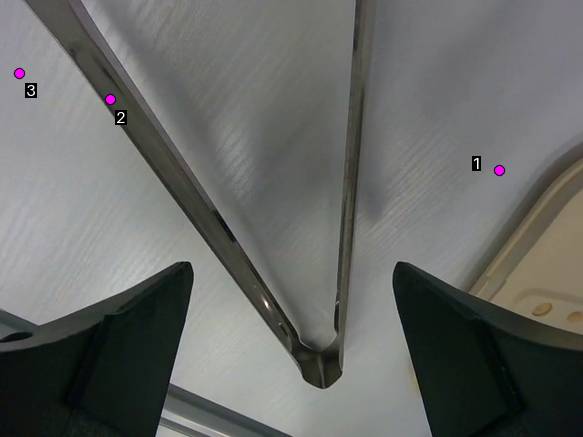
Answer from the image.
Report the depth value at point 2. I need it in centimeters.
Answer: approximately 13.5 cm
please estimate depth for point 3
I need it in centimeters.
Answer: approximately 13.2 cm
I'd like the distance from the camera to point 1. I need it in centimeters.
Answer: approximately 15.3 cm
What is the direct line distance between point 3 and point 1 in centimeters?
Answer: approximately 19.5 cm
